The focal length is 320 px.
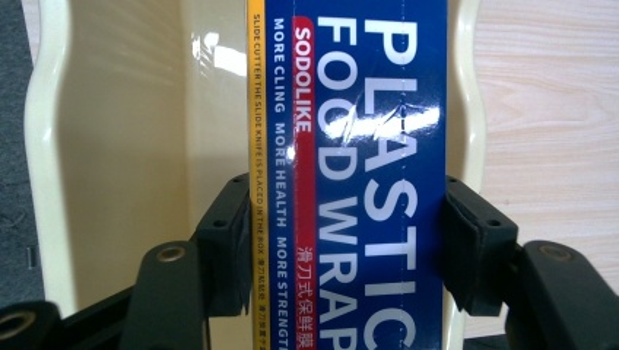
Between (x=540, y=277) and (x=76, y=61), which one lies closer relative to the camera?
(x=540, y=277)

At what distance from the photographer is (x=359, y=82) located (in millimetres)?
83

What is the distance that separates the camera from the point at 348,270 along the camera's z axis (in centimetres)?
8.5

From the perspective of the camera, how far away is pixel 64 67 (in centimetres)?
11.4

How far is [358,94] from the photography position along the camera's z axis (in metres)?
0.083

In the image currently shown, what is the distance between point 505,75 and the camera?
0.951 feet

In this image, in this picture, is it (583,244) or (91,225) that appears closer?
(91,225)

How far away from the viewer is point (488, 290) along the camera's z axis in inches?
2.93

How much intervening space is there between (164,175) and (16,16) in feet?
3.252

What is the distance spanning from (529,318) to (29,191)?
1.204 metres

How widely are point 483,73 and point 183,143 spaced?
0.886ft

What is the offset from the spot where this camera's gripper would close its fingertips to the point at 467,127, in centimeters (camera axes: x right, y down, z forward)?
(5.6, -2.7, 1.7)

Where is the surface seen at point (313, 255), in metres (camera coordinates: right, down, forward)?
(0.001, 0.021, 0.084)

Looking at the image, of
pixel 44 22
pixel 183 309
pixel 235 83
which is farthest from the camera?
pixel 235 83

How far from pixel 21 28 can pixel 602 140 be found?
1.222 m

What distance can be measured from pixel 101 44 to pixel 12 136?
104.4 centimetres

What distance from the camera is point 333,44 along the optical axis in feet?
0.267

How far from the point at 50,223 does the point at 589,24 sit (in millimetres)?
425

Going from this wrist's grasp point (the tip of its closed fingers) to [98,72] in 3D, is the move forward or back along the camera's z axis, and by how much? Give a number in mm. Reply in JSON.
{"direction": "forward", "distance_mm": 22}

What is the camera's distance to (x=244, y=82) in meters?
0.259

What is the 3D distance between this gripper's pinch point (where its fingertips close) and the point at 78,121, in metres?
0.103

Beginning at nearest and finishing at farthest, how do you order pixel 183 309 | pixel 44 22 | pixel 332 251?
pixel 183 309
pixel 332 251
pixel 44 22

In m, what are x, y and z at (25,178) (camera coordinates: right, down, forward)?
(-0.815, 0.010, 0.901)

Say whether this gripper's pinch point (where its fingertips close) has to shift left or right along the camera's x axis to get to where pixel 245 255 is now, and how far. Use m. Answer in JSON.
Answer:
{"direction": "left", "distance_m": 0.026}

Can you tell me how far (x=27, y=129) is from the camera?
0.349 feet

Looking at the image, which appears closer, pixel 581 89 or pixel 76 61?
pixel 76 61

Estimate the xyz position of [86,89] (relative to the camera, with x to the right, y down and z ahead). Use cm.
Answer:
(-9.0, -3.5, 12.7)
